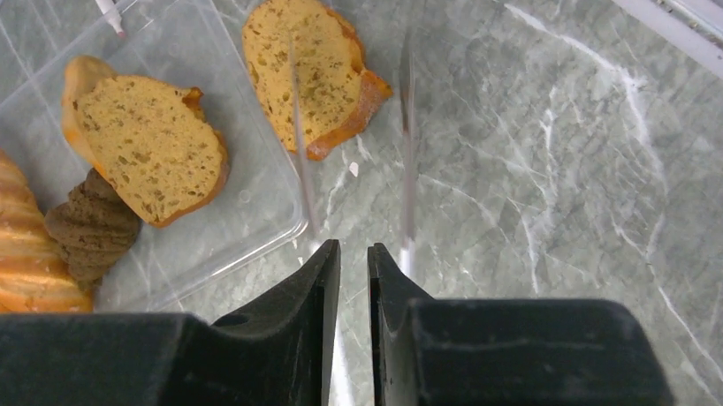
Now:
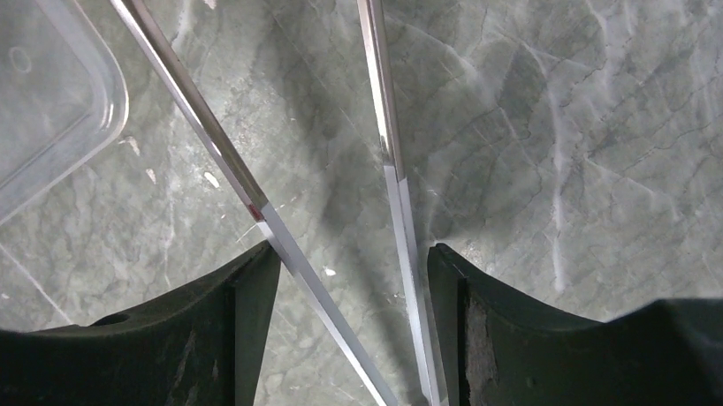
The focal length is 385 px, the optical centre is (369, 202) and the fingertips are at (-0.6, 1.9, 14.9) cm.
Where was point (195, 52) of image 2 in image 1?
[343, 196]
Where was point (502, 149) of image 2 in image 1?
[502, 248]
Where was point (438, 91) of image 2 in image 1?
[468, 219]
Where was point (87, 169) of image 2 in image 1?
[261, 256]
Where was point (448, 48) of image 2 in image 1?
[472, 199]
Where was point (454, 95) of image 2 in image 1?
[476, 221]
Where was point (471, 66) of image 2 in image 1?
[484, 207]
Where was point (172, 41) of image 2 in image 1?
[331, 190]
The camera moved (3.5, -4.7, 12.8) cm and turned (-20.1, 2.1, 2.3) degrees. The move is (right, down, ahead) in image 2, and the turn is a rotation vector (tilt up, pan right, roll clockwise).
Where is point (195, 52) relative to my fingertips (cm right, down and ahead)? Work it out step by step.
In image 1: (343, 196)
Lens distortion: small
Without the rotation = (343, 196) rotated by (20.1, -2.1, -2.3) degrees = (323, 56)
Parallax in x = 323 − 195 = 128 px
Pixels from centre = 323 − 369 = -46 px
Depth = (focal length × move right − pixels from centre × move ahead) ÷ parallax = (385 × 3.5 − (-46) × 12.8) ÷ 128 = (1347.5 − (-588.8)) ÷ 128 = 1936.3 ÷ 128 = 15.1 cm
Right of the camera = (x − centre x) × depth ÷ focal length = (195 − 369) × 15.1 ÷ 385 = -6.8 cm
Down from the camera = (y − centre y) × depth ÷ focal length = (52 − 202) × 15.1 ÷ 385 = -5.9 cm
From the fingertips = (right, down, depth) − fingertips = (-6.8, -5.9, 15.1) − (-0.6, 1.9, 14.9) = (-6.2, -7.8, 0.2) cm
Would closing now pinch that exact spot? no
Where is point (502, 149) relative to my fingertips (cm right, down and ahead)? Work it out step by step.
In image 1: (502, 248)
Lens distortion: small
Without the rotation = (502, 248) rotated by (20.1, -2.1, -2.3) degrees = (488, 106)
Parallax in y = 106 − 149 = -43 px
Pixels from centre = 106 − 202 = -96 px
Depth = (focal length × move down − pixels from centre × move ahead) ÷ parallax = (385 × (-4.7) − (-96) × 12.8) ÷ (-43) = (-1809.5 − (-1228.8)) ÷ (-43) = -580.7 ÷ (-43) = 13.5 cm
Right of the camera = (x − centre x) × depth ÷ focal length = (502 − 369) × 13.5 ÷ 385 = 4.7 cm
Down from the camera = (y − centre y) × depth ÷ focal length = (149 − 202) × 13.5 ÷ 385 = -1.9 cm
From the fingertips = (right, down, depth) − fingertips = (4.7, -1.9, 13.5) − (-0.6, 1.9, 14.9) = (5.3, -3.8, -1.4) cm
Would closing now pinch that exact spot? no
